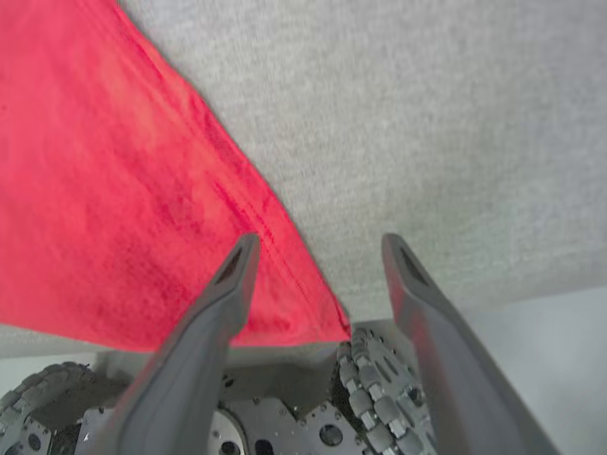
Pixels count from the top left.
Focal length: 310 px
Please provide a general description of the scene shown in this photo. A bright red piece of fabric lies across part of a light grey, textured surface. Two dark grey gripper fingers extend into view from the bottom edge. Below the edge of the surface, metallic mechanical parts with perforated plates and chunky, segmented bands are visible.
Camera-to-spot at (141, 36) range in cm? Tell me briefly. Somewhere near 13.1 cm.
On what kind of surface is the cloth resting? A light grey, textured surface.
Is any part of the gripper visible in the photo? Yes, two gripper fingers are visible.
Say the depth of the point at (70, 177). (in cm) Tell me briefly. Approximately 15.7 cm.
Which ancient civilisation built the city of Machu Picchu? Machu Picchu was built by the Inca civilisation.
